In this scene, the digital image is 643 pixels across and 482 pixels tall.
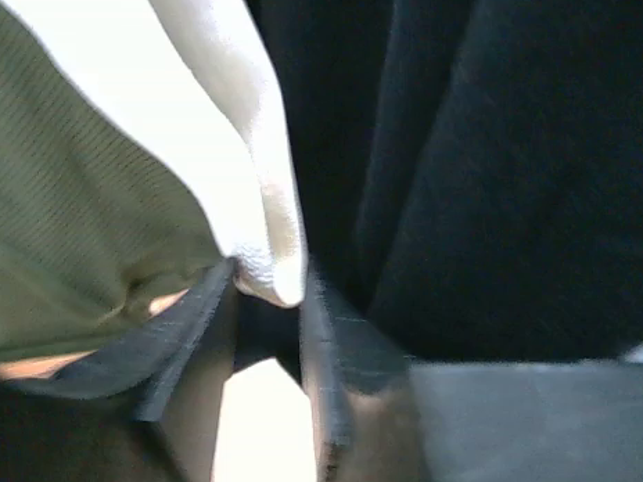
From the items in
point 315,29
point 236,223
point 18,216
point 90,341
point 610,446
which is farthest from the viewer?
point 90,341

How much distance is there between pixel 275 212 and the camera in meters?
0.137

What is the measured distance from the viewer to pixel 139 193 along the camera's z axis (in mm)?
156

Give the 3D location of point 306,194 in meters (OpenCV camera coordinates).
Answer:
(-0.004, -0.012, 0.139)

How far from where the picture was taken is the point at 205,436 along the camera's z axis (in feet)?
0.332

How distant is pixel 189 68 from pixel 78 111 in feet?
0.127

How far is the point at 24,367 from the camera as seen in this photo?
0.206 meters

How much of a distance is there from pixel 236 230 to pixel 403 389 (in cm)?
10.4

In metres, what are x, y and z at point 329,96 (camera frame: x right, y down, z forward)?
(0.002, -0.033, 0.123)

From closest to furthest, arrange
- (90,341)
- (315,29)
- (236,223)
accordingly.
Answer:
(315,29) → (236,223) → (90,341)

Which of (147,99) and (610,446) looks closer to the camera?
(610,446)

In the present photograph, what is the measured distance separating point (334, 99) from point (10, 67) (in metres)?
0.087

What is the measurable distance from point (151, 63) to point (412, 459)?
0.113 m

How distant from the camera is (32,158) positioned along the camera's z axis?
0.495 ft

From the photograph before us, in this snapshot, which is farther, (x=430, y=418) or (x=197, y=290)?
(x=197, y=290)

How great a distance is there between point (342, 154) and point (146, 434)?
0.085m

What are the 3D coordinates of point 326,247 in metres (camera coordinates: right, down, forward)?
(0.001, 0.001, 0.144)

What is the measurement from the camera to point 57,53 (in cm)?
12.8

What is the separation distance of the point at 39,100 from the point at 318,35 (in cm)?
8.0

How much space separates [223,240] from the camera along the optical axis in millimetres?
141

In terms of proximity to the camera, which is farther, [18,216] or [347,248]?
[18,216]

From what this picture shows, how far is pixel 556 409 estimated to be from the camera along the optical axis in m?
0.034

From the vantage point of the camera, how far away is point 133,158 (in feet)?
0.484
